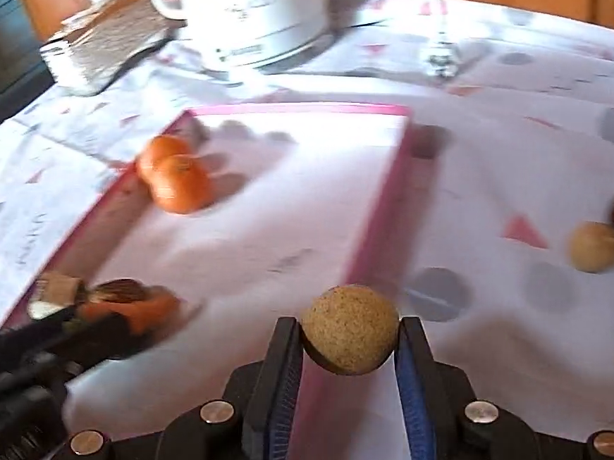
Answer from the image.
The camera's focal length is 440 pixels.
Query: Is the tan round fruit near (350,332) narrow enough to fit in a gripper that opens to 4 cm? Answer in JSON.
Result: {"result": true}
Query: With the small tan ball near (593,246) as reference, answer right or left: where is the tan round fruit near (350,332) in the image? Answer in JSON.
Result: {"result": "left"}
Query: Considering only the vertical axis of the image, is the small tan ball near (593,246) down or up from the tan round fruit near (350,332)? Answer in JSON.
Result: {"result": "up"}
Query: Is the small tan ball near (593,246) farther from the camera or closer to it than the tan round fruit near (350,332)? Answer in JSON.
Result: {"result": "farther"}
